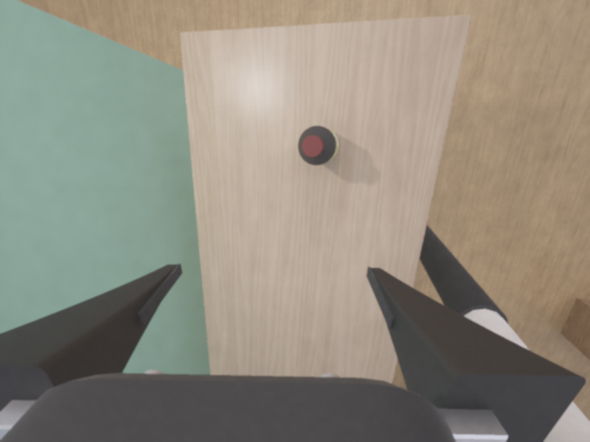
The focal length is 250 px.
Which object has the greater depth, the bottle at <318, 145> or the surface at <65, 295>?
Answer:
the surface at <65, 295>
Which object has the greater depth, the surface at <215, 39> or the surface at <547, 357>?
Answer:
the surface at <547, 357>
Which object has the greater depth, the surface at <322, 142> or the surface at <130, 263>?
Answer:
the surface at <130, 263>
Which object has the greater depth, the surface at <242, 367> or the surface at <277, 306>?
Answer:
the surface at <242, 367>
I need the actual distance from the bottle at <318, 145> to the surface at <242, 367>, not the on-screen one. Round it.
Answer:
67 centimetres
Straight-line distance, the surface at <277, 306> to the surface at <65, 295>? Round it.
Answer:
46 centimetres
